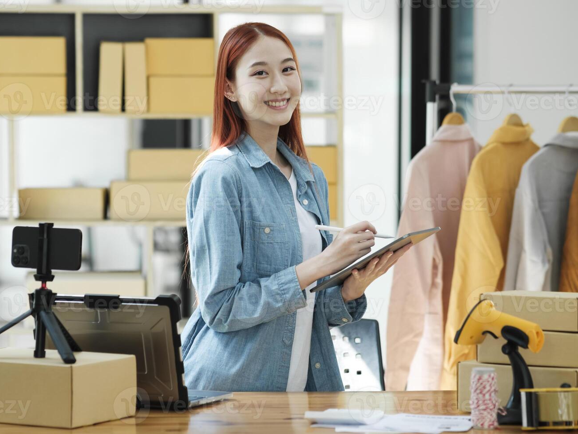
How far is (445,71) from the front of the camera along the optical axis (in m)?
3.76

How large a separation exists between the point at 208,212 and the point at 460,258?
1.22 metres

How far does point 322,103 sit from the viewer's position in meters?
3.31

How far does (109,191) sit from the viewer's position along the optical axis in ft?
10.7

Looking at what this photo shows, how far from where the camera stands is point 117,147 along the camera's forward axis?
3.52 m

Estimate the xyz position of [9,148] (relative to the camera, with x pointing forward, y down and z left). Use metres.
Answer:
(3.10, -0.30, 1.22)

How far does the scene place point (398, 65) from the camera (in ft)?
12.6

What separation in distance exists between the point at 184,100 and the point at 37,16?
2.63 ft

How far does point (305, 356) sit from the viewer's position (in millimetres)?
1754

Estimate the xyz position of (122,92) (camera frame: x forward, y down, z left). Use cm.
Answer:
(315, -55, 74)

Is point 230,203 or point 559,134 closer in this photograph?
point 230,203

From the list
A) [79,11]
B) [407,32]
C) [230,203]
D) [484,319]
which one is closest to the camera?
[484,319]

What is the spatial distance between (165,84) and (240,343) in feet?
5.72

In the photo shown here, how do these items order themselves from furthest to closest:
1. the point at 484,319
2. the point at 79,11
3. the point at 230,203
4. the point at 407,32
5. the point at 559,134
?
the point at 407,32
the point at 79,11
the point at 559,134
the point at 230,203
the point at 484,319

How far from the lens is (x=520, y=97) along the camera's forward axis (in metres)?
3.21

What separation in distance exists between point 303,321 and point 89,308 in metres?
0.54

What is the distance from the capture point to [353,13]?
12.5 ft

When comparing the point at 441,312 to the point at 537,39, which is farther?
the point at 537,39

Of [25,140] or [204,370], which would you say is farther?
[25,140]

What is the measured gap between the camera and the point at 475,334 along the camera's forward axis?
4.58 feet

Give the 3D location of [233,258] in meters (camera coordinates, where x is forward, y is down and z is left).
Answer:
(1.60, 0.09, 0.12)

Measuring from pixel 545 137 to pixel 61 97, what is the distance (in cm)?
215

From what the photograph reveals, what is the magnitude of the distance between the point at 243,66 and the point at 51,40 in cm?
166
